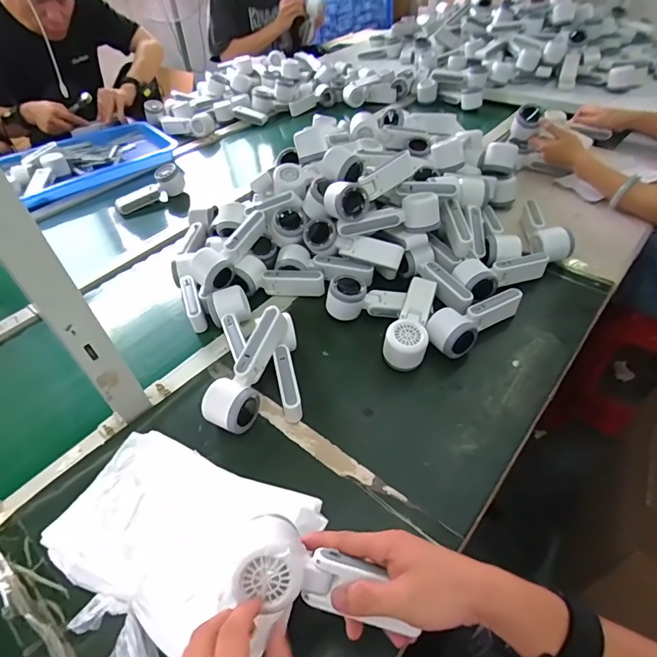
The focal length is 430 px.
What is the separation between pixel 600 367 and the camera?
1166 mm

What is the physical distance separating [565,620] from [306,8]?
6.226 ft

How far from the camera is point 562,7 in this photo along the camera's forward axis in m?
1.256

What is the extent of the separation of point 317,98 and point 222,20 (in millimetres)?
642

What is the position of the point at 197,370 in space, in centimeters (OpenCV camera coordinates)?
(-19.4, 6.1, 63.7)

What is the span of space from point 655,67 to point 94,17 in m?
1.659

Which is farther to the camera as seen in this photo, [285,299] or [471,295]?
[285,299]

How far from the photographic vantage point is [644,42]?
1.275 meters

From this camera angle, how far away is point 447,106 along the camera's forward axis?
4.346ft

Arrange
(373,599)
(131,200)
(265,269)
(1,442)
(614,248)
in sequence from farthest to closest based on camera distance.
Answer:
1. (131,200)
2. (614,248)
3. (265,269)
4. (1,442)
5. (373,599)

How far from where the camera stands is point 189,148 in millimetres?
1273

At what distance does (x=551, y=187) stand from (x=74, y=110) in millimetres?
1319

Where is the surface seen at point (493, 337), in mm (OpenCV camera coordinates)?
(256, 14, 670)

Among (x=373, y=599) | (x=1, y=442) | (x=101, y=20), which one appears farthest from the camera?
(x=101, y=20)

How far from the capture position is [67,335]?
45.4cm

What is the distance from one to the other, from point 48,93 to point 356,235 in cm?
122.5

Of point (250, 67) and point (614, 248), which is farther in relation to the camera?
point (250, 67)

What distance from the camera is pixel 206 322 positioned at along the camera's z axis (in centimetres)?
69.4

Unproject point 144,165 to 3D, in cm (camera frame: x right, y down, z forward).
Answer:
(-49.1, -43.5, 114.9)

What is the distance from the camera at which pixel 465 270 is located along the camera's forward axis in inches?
27.54

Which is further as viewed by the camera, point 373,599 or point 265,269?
point 265,269

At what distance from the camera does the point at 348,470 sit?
0.517 meters

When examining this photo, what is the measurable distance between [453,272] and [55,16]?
4.498 feet
